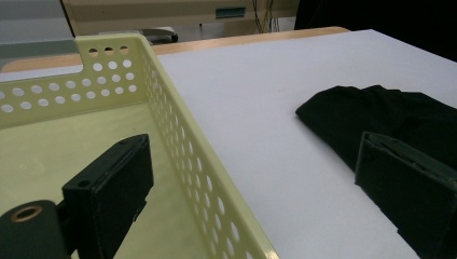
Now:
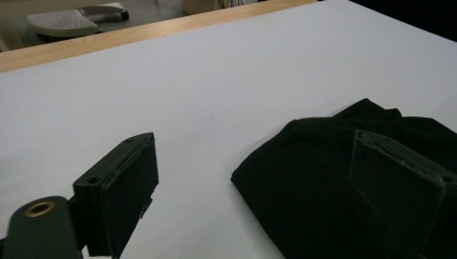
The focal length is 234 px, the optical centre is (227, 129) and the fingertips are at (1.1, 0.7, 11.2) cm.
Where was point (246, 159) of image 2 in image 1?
[305, 102]
